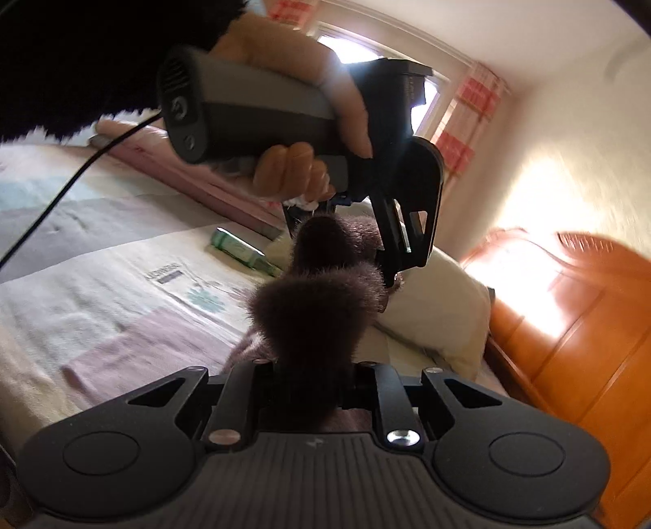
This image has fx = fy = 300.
- Does pixel (532, 191) fall at a range of less than 9 feet from the camera? Write 1 for yes and 0 for no.
- 1
- the depth at pixel (563, 296)?
- The distance from the camera to pixel (563, 296) is 2.6 feet.
- Between pixel (490, 171) and pixel (559, 268), which is further from where the shot was taken?
- As for pixel (559, 268) and pixel (490, 171), the farther away is pixel (490, 171).
- Work out how far pixel (563, 296) is from pixel (433, 32).
- The Euclidean distance from pixel (563, 296) to pixel (433, 32) measures 8.2 feet.
